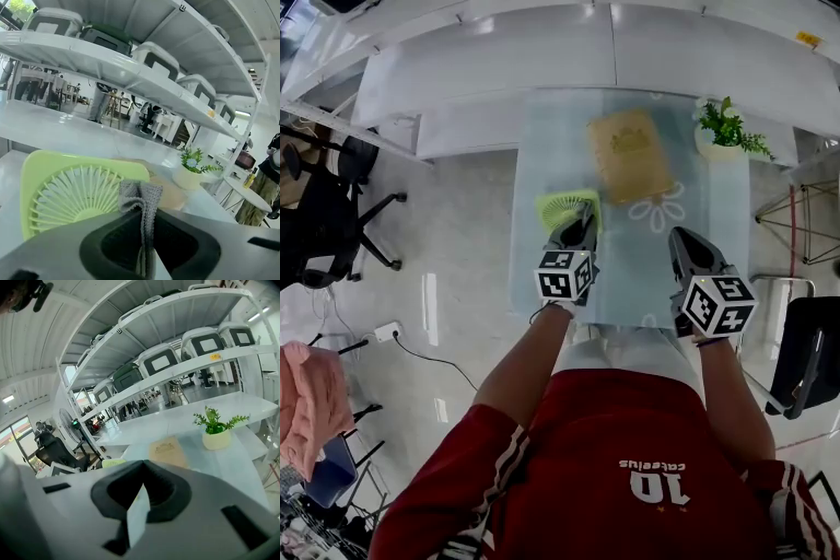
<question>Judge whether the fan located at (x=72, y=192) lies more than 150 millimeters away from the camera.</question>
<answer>no</answer>
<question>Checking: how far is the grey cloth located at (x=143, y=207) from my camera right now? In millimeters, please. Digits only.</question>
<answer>85</answer>
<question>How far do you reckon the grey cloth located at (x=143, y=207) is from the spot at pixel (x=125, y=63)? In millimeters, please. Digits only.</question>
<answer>450</answer>
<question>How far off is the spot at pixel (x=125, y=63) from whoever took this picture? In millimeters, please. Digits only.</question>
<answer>375</answer>
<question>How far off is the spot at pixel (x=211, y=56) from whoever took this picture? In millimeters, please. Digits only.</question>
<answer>630</answer>
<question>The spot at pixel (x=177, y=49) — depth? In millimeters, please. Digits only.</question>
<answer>750</answer>
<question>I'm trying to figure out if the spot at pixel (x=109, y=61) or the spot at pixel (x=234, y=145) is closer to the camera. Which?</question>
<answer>spot at pixel (x=109, y=61)</answer>
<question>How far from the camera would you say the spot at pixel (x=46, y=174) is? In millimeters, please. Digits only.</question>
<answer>78</answer>
